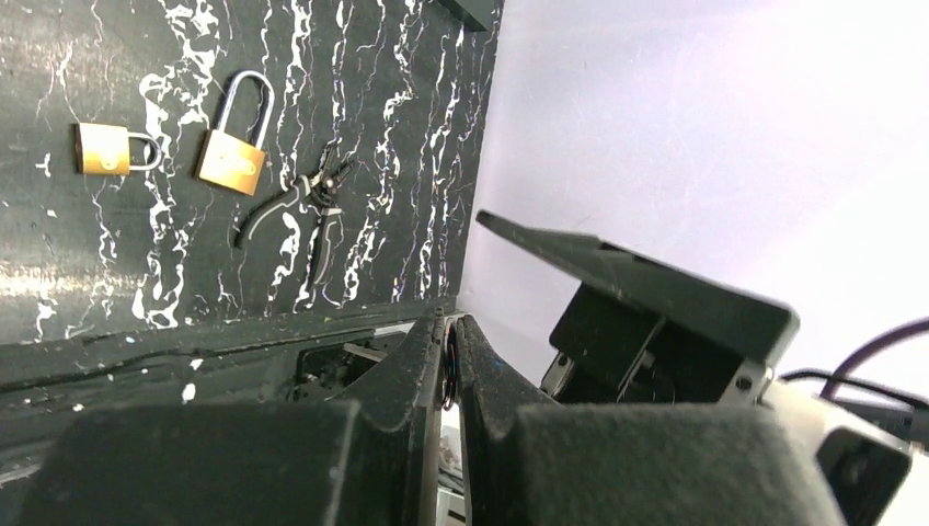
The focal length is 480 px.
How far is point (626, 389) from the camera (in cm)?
20.9
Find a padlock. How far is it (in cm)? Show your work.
Position in the image: (230, 158)
Opposite edges: (223, 185), (259, 73)
Span in the image = √((259 − 223)² + (185 − 73)²) = 118 px
Physical span ≈ 11.7 cm
Depth = focal length × physical span ÷ span in the image = 480 × 11.7 ÷ 118 = 47.6 cm
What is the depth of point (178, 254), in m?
0.424
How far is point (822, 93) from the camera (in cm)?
59.4
